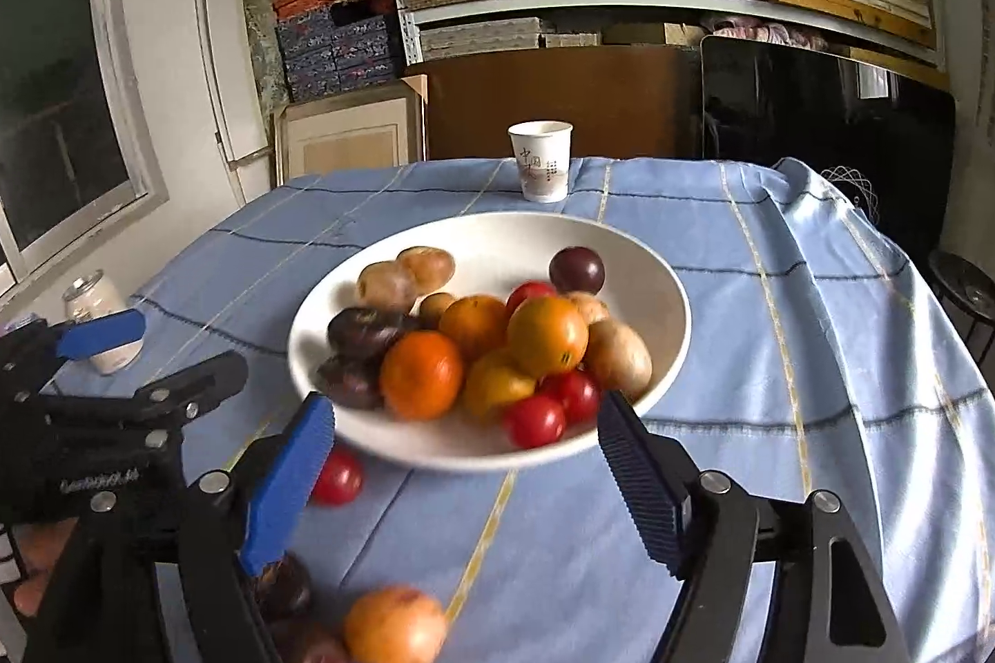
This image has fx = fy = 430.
**Question:** If a grayscale depth render shows close things white and distant things black, which would be whiter, the paper cup or the orange at (424, 364)?
A: the orange
B: the paper cup
**Answer:** A: the orange

**Question:** Suppose the gripper picks items starting from the bottom of the frame and working up. Which of the orange at (424, 364) or the paper cup does it pick first?
A: the paper cup
B: the orange
**Answer:** B: the orange

**Question:** Suppose a radar at the camera lens pinged once. Would the echo off the orange at (424, 364) arrive before the echo off the paper cup?
A: no
B: yes
**Answer:** B: yes

